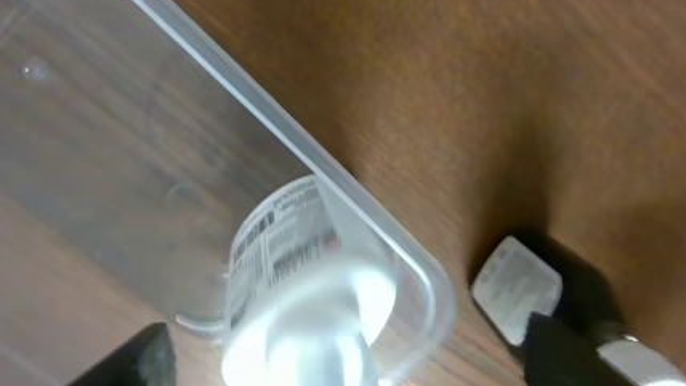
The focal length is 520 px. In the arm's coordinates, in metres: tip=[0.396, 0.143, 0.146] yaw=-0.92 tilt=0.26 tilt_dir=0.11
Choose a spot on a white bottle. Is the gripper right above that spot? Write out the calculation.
White bottle: at (310, 289)
Where the gripper would land: (286, 169)
Error right in the picture: about 0.001 m
Error up in the picture: about -0.010 m
Picture right, in the arm's axes = (cos(yaw), sin(yaw)) = (cos(-0.92), sin(-0.92)) = (0.606, -0.796)
Picture up, in the arm's axes = (-sin(yaw), cos(yaw)) = (0.796, 0.606)
Move = error right * picture right + error up * picture up = 0.001 * (0.606, -0.796) + (-0.010) * (0.796, 0.606) = (-0.007, -0.007) m
Target = tip + move = (0.396, 0.143) + (-0.007, -0.007) = (0.389, 0.136) m
Length of the move = sqrt((-0.007)^2 + (-0.007)^2) = 0.010 m
Lined up (within 0.02 m)? 0.010 < 0.02, so yes
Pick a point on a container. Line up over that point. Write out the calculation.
Container: at (56, 146)
Where the gripper would land: (286, 169)
Error right in the picture: about -0.100 m
Error up in the picture: about 0.012 m
Picture right, in the arm's axes = (cos(yaw), sin(yaw)) = (cos(-0.92), sin(-0.92)) = (0.606, -0.796)
Picture up, in the arm's axes = (-sin(yaw), cos(yaw)) = (0.796, 0.606)
Move = error right * picture right + error up * picture up = -0.100 * (0.606, -0.796) + 0.012 * (0.796, 0.606) = (-0.051, 0.087) m
Target = tip + move = (0.396, 0.143) + (-0.051, 0.087) = (0.345, 0.230) m
Length of the move = sqrt((-0.051)^2 + 0.087^2) = 0.101 m
Lined up before the move (within 0.02 m)? 0.101 >= 0.02, so no
